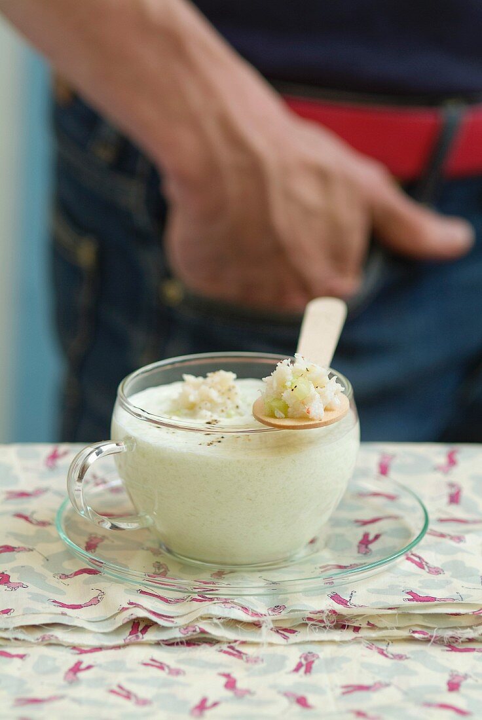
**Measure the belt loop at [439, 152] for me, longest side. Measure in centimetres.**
Maybe 6.1cm.

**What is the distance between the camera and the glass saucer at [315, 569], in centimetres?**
48.3cm, roughly.

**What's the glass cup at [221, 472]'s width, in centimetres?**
It's about 9.8cm across.

